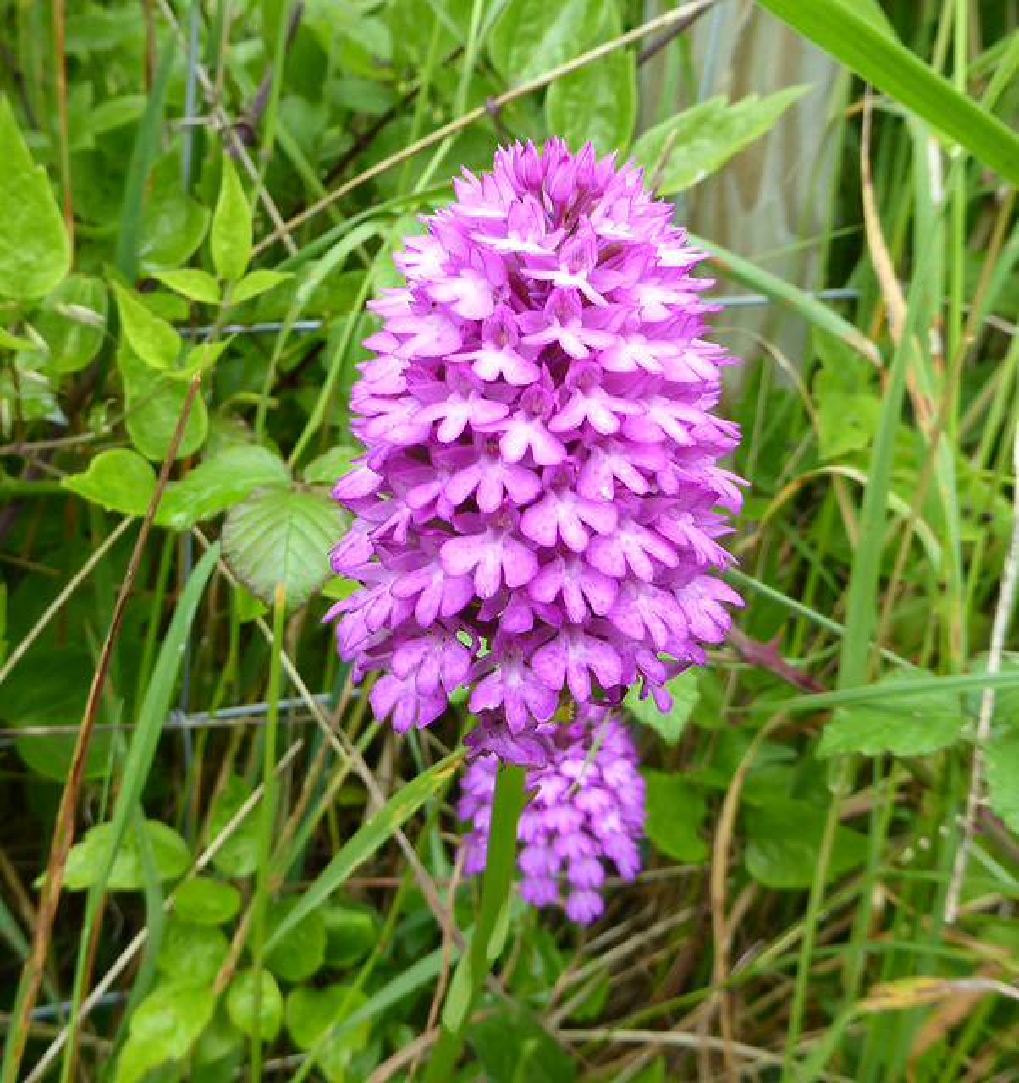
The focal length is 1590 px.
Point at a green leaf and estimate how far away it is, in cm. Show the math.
Pixel: (706, 137)
Opposite edges: (645, 170), (808, 87)
Apparent size = √((808 − 645)² + (170 − 87)²) = 183 px
True size ≈ 2.7 cm
Depth = focal length × true size ÷ apparent size = 1590 × 2.7 ÷ 183 = 23.5 cm
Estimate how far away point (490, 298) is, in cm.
16.2
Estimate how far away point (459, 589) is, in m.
0.16
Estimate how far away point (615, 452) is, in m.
0.16
